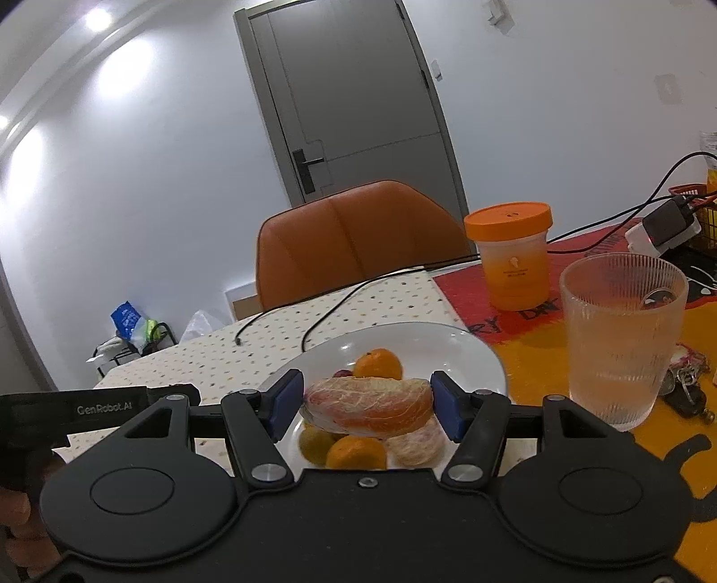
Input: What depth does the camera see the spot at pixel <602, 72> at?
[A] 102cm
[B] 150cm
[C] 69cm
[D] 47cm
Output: [D]
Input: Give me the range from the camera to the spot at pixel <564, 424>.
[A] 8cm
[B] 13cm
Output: [A]
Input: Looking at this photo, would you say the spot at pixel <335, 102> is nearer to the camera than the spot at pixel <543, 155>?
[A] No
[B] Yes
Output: [A]
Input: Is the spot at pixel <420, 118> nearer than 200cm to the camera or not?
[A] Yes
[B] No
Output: [A]
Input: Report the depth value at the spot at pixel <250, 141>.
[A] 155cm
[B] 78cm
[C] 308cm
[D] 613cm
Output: [A]
